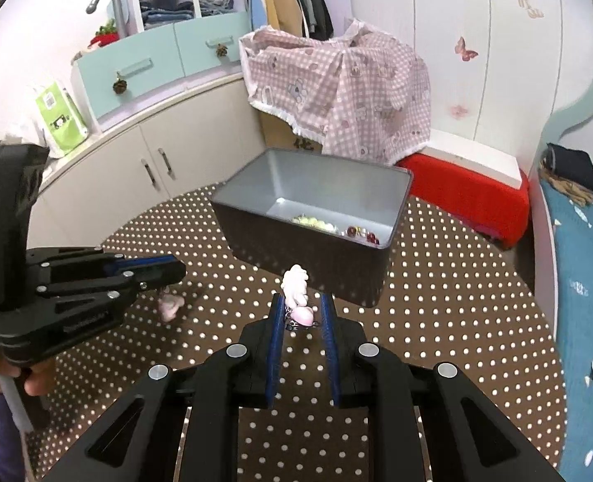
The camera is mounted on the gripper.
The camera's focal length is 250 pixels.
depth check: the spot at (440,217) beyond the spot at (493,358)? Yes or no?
Yes

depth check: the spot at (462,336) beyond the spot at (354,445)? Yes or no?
Yes

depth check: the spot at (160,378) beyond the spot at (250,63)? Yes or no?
No

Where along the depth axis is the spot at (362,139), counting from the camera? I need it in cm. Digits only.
78.5

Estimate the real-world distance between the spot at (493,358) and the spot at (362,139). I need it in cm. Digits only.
78.1

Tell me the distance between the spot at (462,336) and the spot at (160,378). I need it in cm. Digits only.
19.4

